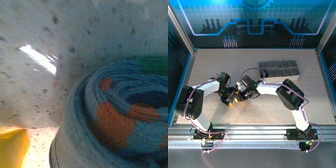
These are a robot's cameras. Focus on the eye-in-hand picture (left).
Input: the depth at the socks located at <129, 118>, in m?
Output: 0.057 metres
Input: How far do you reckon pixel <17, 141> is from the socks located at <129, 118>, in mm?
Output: 61 millimetres
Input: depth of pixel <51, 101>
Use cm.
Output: 7.7 centimetres
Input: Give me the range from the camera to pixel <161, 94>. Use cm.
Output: 6.8 centimetres
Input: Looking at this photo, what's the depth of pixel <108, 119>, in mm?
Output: 57 millimetres
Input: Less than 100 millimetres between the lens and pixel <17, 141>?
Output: yep
